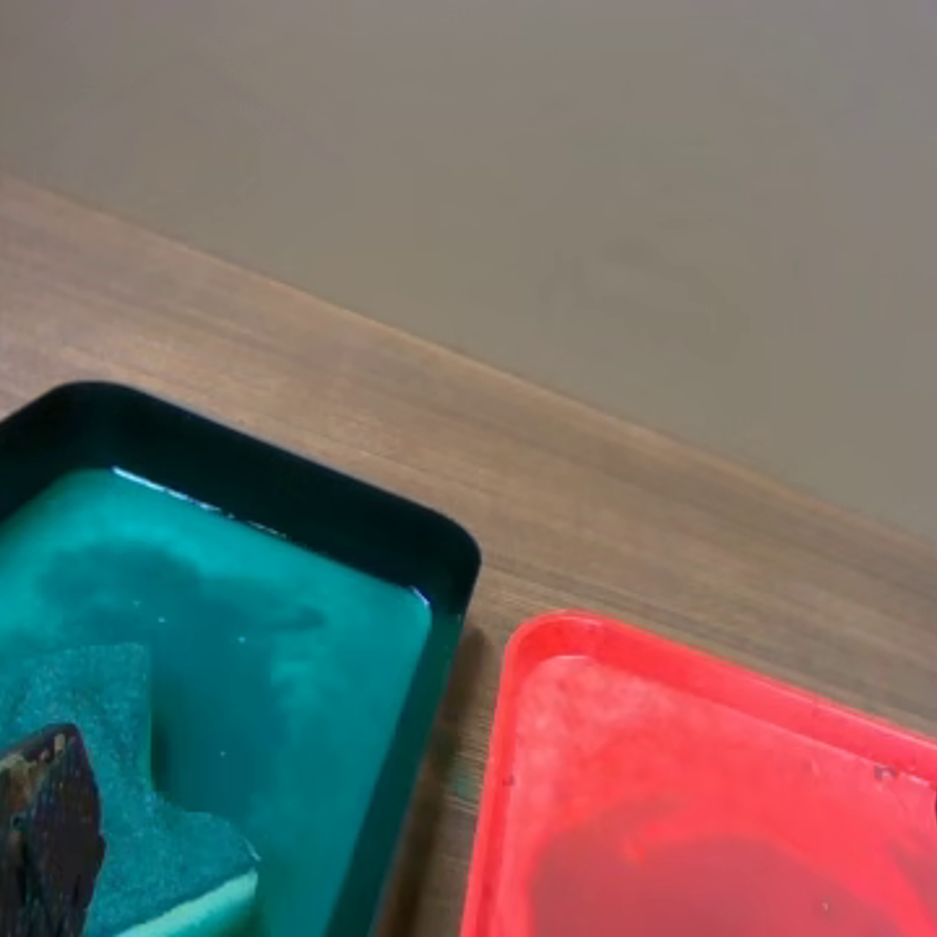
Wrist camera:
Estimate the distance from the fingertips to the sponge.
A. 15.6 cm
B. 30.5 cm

A. 15.6 cm

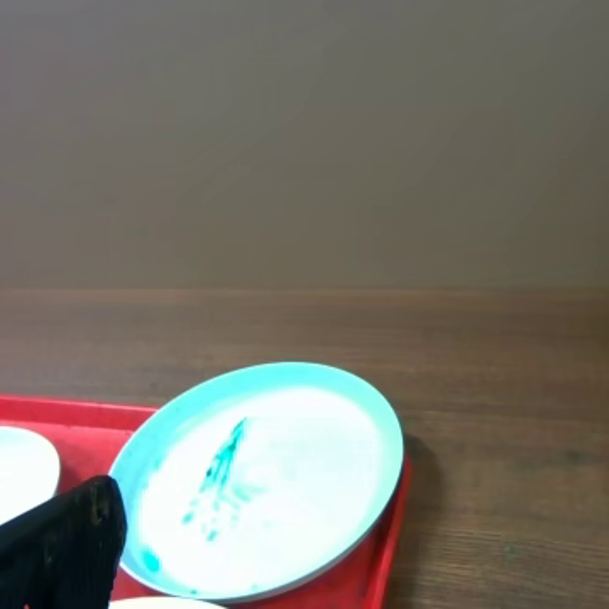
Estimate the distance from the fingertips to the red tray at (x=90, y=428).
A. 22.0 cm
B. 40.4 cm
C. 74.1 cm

B. 40.4 cm

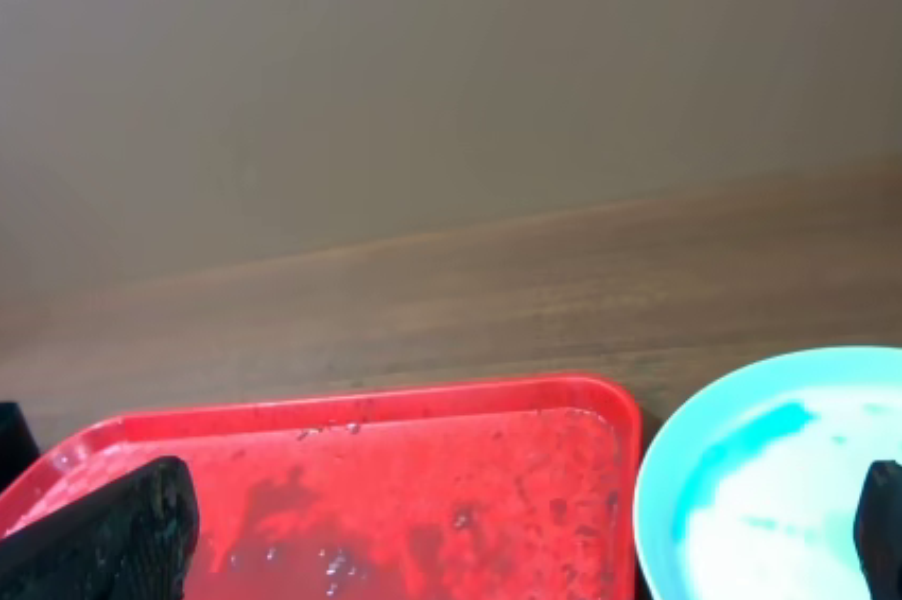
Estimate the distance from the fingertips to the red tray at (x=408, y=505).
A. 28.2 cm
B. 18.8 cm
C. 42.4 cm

A. 28.2 cm

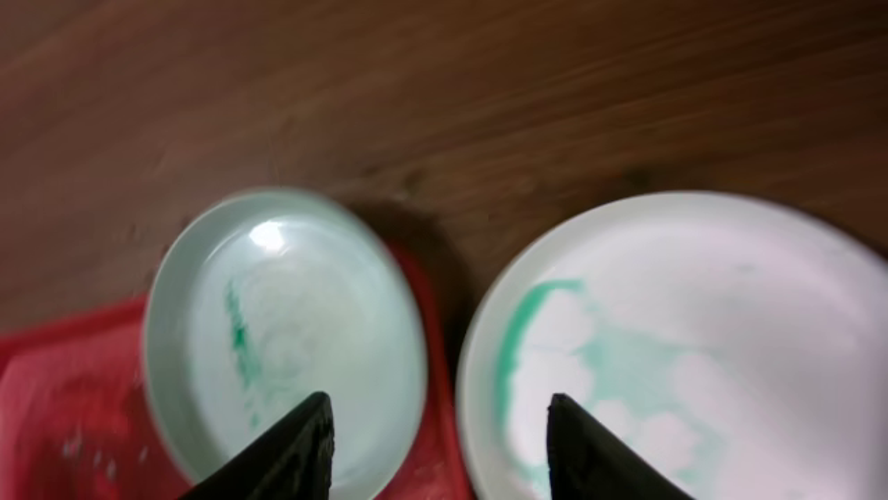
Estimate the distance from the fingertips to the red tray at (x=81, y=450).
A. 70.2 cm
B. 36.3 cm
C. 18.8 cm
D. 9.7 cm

B. 36.3 cm

